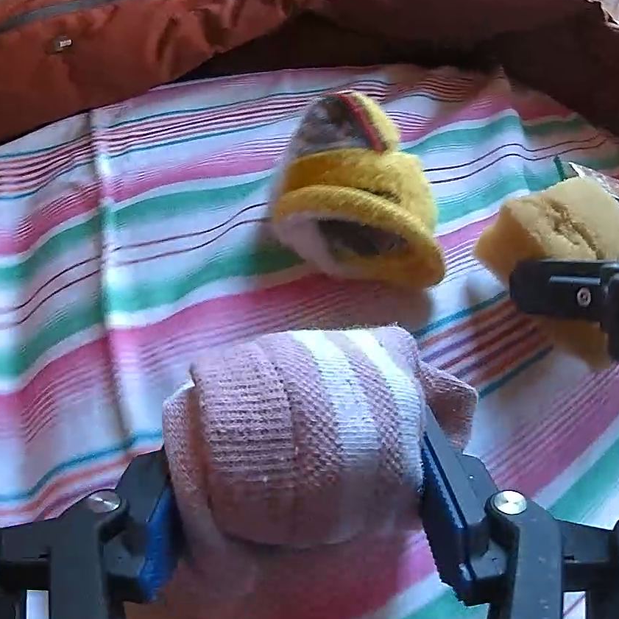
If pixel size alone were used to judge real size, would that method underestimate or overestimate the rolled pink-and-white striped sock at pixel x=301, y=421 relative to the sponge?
overestimate
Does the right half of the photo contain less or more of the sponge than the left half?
more
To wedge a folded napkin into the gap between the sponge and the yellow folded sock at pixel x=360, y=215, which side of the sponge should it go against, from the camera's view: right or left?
left
